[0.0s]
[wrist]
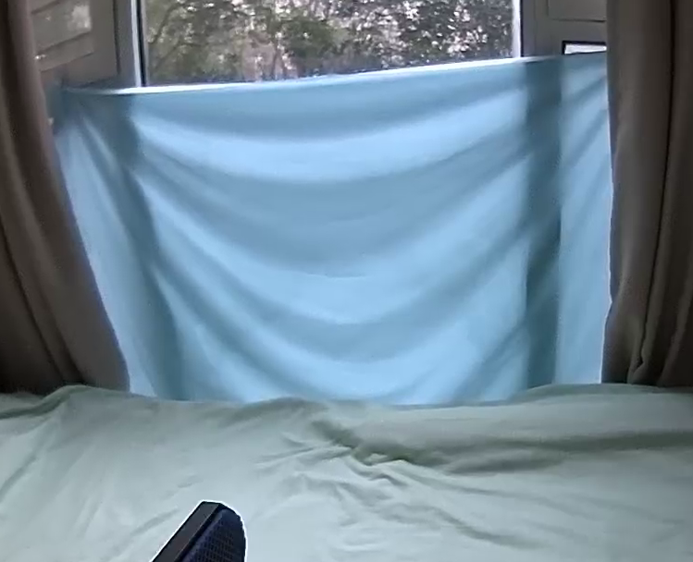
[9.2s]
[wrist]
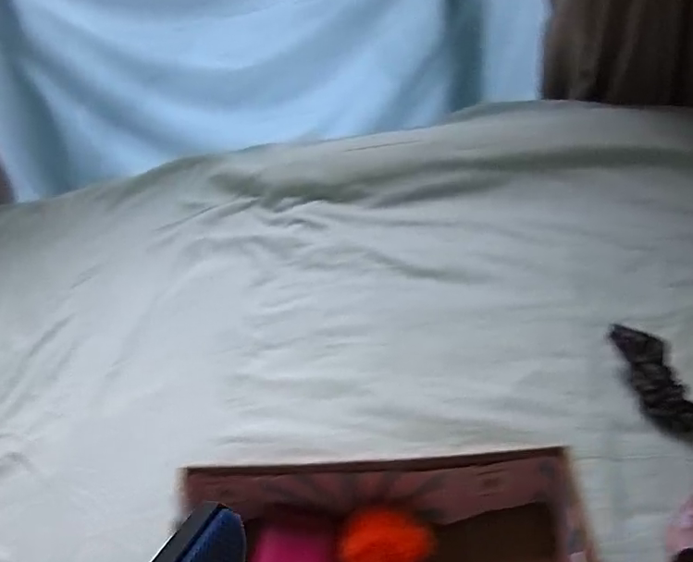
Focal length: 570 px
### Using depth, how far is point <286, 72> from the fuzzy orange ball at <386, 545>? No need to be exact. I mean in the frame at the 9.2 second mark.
About 886 millimeters.

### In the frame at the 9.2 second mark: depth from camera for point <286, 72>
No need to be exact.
About 1038 millimeters.

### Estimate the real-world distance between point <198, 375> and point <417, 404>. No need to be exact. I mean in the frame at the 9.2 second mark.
About 253 millimeters.

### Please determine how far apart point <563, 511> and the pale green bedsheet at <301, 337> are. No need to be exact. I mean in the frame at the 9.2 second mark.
About 346 millimeters.

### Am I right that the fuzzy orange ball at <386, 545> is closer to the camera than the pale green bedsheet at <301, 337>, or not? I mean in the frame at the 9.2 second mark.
Yes.

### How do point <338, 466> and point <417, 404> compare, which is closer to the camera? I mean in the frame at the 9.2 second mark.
Point <338, 466>.

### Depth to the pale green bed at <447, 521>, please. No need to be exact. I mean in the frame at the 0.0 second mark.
About 754 millimeters.

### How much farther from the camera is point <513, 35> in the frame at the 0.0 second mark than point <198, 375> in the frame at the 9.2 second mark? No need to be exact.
436 millimeters.

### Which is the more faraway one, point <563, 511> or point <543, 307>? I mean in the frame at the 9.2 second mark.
Point <543, 307>.

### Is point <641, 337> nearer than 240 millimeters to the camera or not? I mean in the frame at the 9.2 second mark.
No.

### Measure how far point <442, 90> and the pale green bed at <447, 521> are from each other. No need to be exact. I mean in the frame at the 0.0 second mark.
About 774 millimeters.

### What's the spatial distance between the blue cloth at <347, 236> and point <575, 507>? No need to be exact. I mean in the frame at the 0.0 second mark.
About 694 millimeters.

